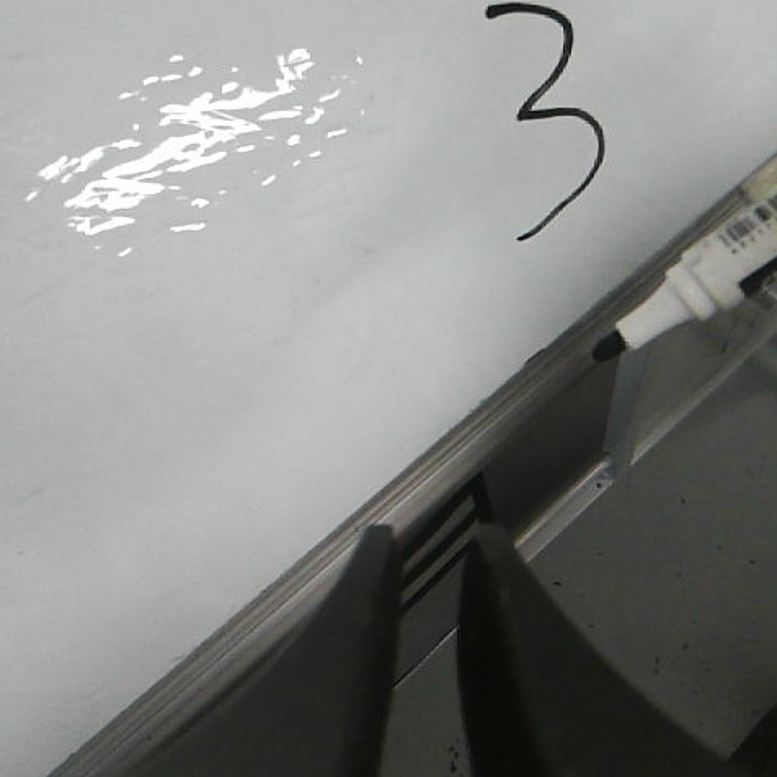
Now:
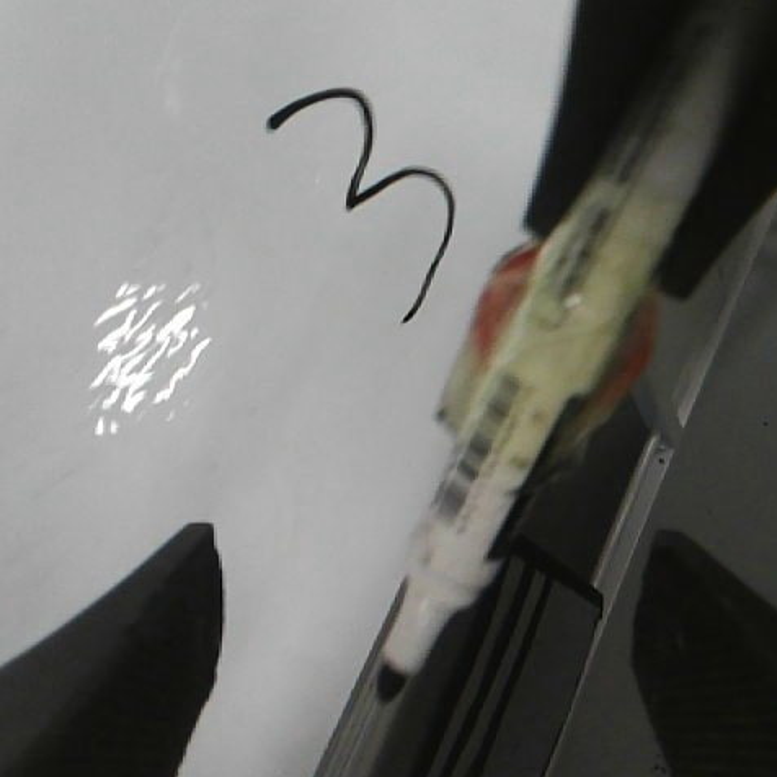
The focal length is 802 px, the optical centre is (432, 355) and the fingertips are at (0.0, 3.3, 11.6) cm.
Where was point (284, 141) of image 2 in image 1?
[494, 33]
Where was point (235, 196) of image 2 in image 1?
[433, 60]
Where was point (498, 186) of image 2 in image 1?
[636, 168]
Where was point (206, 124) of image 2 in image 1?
out of view
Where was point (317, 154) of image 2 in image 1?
[514, 59]
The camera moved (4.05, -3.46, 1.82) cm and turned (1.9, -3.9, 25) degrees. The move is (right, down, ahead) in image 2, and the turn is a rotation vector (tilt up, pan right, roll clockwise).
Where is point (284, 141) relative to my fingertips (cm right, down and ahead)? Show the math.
Same point in image 1: (494, 33)
Lens distortion: small
Without the rotation = (494, 33) rotated by (-1.9, 3.9, -25) degrees = (411, 55)
Parallax in x = 411 - 284 = 127 px
Pixels from centre = 411 - 432 = -21 px
Depth = (focal length * move right - pixels from centre * move ahead) / parallax = (802 * 4.05 - (-21) * 1.82) / 127 = (3248.1 - (-38.22)) / 127 = 3286.32 / 127 = 25.9 cm
Right of the camera = (x - centre x) * depth / focal length = (284 - 432) * 25.9 / 802 = -4.8 cm
Down from the camera = (y - centre y) * depth / focal length = (141 - 355) * 25.9 / 802 = -6.9 cm
Offset = (right, down, depth) - fingertips = (-4.8, -6.9, 25.9) - (0.0, 3.3, 11.6) = (-4.8, -10.2, 14.3) cm
Between the fingers? no
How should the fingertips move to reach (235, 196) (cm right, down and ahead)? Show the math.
Same point in image 1: (433, 60)
Lens distortion: small
Without the rotation = (433, 60) rotated by (-1.9, 3.9, -25) degrees = (368, 105)
Parallax in x = 368 - 235 = 133 px
Pixels from centre = 368 - 432 = -64 px
Depth = (focal length * move right - pixels from centre * move ahead) / parallax = (802 * 4.05 - (-64) * 1.82) / 133 = (3248.1 - (-116.48)) / 133 = 3364.58 / 133 = 25.3 cm
Right of the camera = (x - centre x) * depth / focal length = (235 - 432) * 25.3 / 802 = -6.2 cm
Down from the camera = (y - centre y) * depth / focal length = (196 - 355) * 25.3 / 802 = -5.0 cm
Offset = (right, down, depth) - fingertips = (-6.2, -5.0, 25.3) - (0.0, 3.3, 11.6) = (-6.2, -8.3, 13.7) cm
Between the fingers? no
